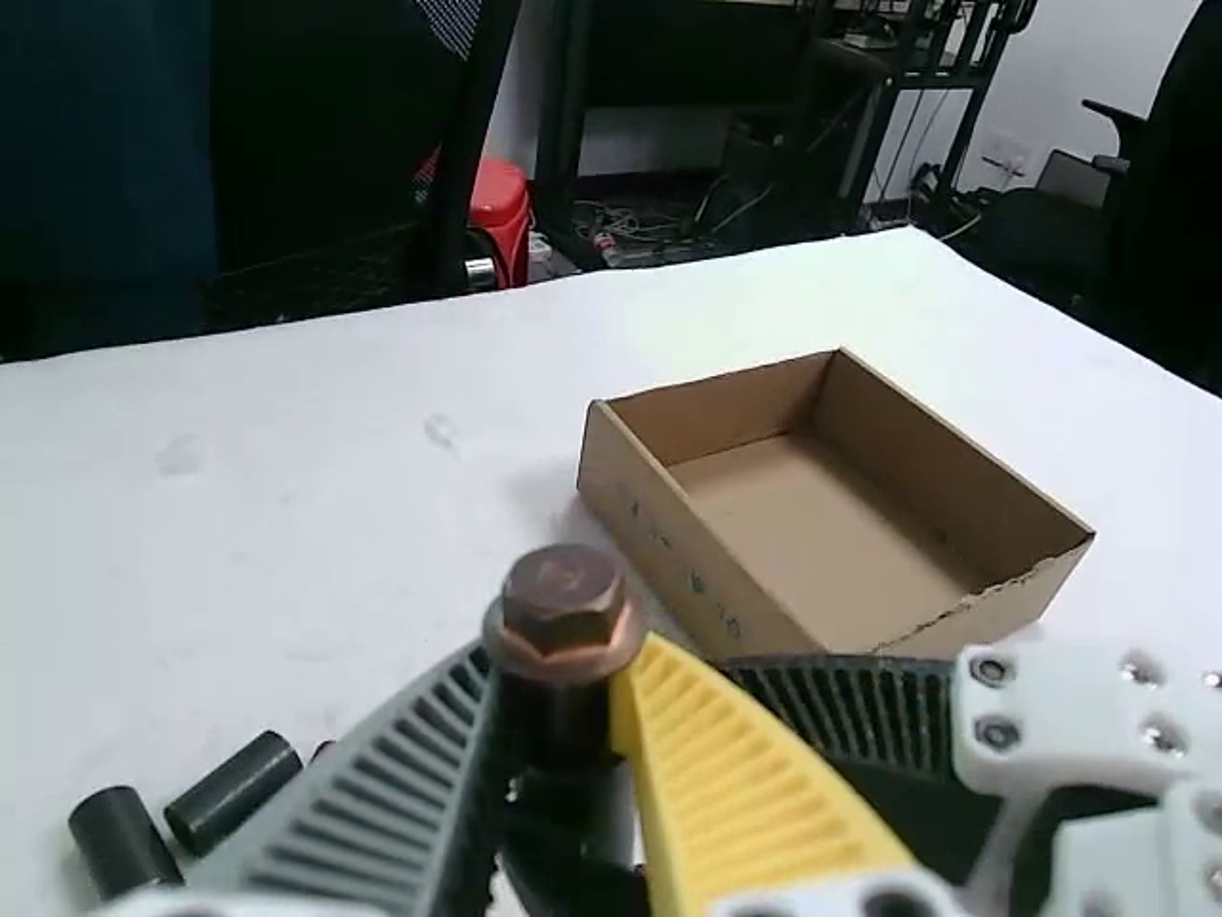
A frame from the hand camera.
The direction the cardboard box at (799,511) must move sideways to be horizontally centred in the image is left.
The side of the image the cardboard box at (799,511) must move toward to reach the copper bolt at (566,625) is the left.
depth from camera, the copper bolt vs the cardboard box at (799,511): closer
